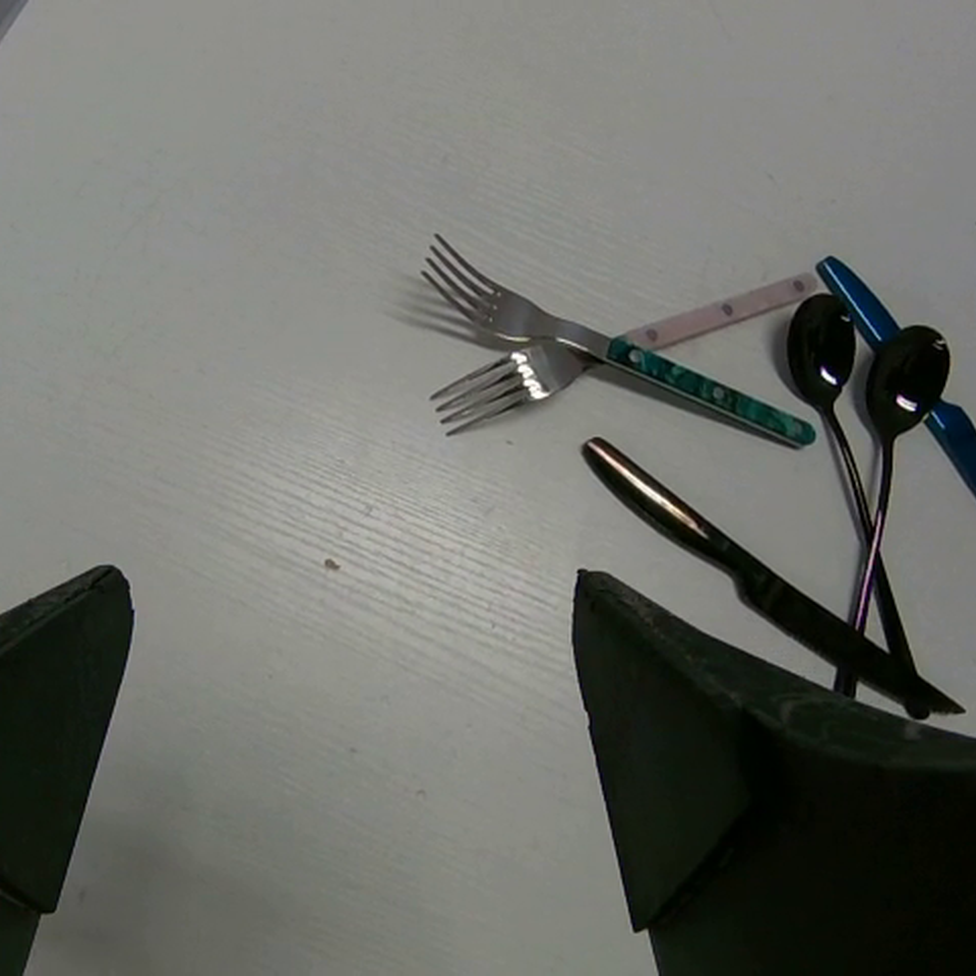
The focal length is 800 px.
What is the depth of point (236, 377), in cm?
36.5
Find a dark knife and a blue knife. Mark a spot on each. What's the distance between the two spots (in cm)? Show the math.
Dark knife: at (769, 594), depth ≈ 37.1 cm
Blue knife: at (950, 425), depth ≈ 40.4 cm
Difference across the image ≈ 13.7 cm
Depth difference = 40.4 − 37.1 = 3.3 cm
Total distance = √(difference across the image² + depth difference²) = √(13.7² + 3.3²) = 14.1 cm
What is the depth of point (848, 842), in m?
0.061
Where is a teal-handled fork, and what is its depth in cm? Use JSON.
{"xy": [558, 350], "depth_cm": 37.9}
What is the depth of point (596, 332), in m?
0.393
